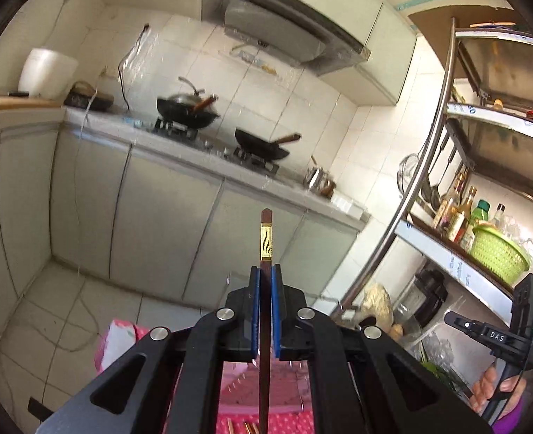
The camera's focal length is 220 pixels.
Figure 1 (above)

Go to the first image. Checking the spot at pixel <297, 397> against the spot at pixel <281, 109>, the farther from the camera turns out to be the spot at pixel <281, 109>.
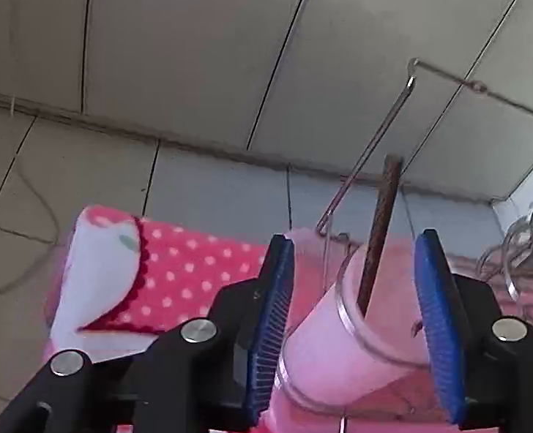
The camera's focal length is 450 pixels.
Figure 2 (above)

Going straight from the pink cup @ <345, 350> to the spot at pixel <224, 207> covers 826 millimeters.
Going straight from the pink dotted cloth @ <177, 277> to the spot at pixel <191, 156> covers 753 millimeters.
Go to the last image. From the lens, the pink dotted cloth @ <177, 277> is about 340 millimeters away.
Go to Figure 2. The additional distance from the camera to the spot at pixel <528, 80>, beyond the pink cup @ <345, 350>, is 658 millimeters.
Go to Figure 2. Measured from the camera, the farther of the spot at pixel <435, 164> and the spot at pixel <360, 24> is the spot at pixel <435, 164>.
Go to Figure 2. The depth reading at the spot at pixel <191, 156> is 1062 millimeters.
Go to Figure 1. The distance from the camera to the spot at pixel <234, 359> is 69 millimeters.
